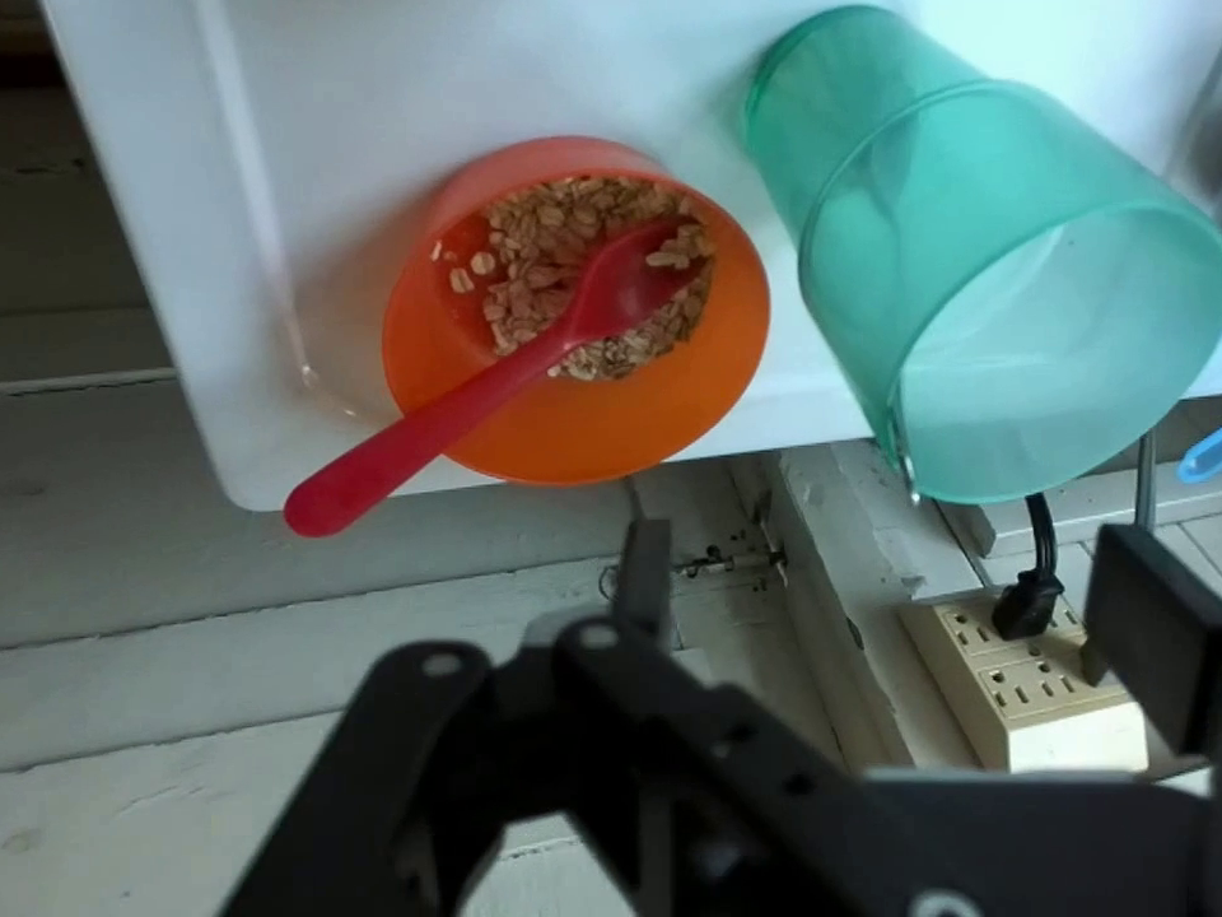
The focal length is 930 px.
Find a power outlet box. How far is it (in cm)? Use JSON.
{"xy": [1048, 721], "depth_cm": 46.2}
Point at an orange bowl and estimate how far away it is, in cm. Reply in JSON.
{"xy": [583, 431], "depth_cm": 33.3}
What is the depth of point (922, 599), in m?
0.582
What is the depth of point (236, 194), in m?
0.272
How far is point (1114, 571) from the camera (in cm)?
15.5
